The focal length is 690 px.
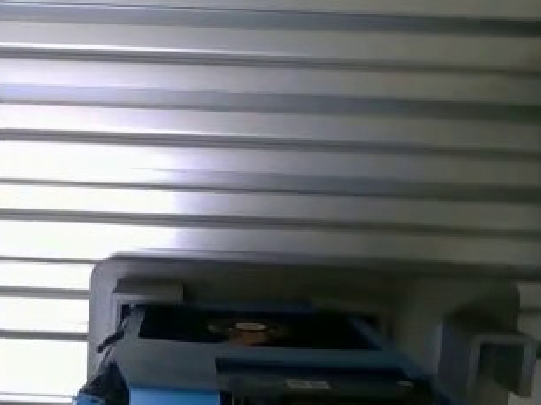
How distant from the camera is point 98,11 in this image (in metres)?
0.341

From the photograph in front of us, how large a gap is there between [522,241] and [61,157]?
0.769ft

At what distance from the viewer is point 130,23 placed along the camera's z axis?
1.122ft

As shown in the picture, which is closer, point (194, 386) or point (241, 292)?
point (194, 386)

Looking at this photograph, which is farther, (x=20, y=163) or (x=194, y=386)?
(x=20, y=163)

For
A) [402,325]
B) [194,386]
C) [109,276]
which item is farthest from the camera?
[402,325]

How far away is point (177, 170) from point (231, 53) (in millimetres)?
62

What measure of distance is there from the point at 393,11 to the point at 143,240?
0.539 ft

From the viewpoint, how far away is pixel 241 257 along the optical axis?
13.71 inches

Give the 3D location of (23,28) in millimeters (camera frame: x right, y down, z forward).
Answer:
(-121, -86, 336)

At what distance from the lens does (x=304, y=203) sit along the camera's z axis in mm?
352

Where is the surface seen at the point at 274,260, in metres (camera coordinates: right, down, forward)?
(0.002, 0.030, 0.350)

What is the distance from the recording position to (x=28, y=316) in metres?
0.336

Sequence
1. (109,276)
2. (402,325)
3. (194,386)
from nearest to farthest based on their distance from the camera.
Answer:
(194,386) → (109,276) → (402,325)

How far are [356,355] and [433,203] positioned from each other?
13.6 centimetres

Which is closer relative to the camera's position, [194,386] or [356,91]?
[194,386]

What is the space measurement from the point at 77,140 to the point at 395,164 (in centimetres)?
15.8

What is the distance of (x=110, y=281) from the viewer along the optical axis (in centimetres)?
33.4

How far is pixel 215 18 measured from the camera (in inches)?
13.63

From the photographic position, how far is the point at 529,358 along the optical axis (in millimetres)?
325

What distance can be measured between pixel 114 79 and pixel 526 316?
24.0cm

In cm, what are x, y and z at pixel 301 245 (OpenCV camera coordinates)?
(1.5, 2.2, 35.2)

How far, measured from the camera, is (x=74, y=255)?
34.0 centimetres
